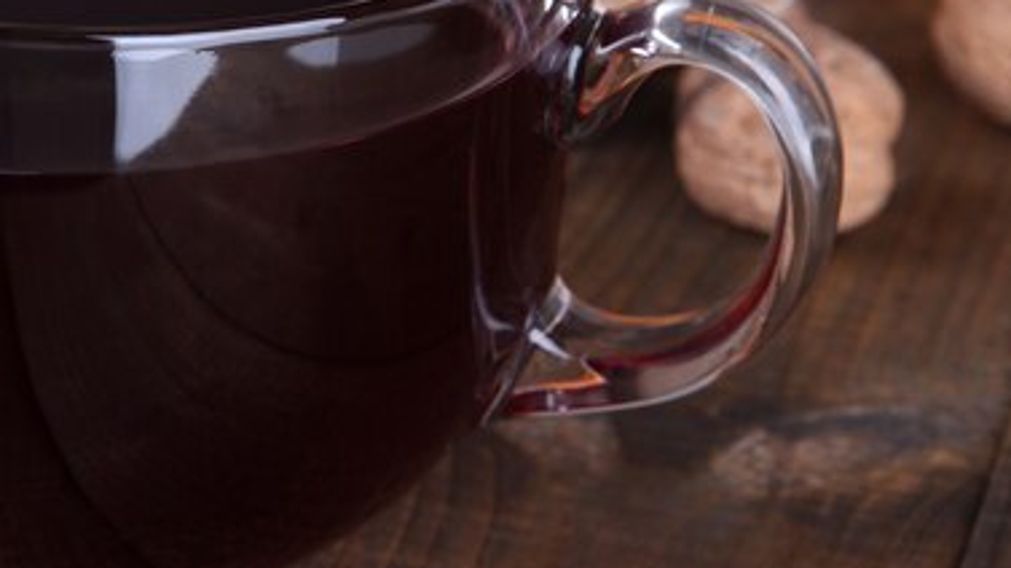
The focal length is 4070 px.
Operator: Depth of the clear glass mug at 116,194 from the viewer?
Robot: 41.4 cm from the camera.
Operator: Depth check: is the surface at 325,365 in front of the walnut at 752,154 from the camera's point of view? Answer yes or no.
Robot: Yes
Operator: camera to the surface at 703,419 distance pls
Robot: About 51.6 cm from the camera.
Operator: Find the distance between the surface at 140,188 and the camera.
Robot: 41.4 cm.
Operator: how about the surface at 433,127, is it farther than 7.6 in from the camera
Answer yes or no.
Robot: Yes
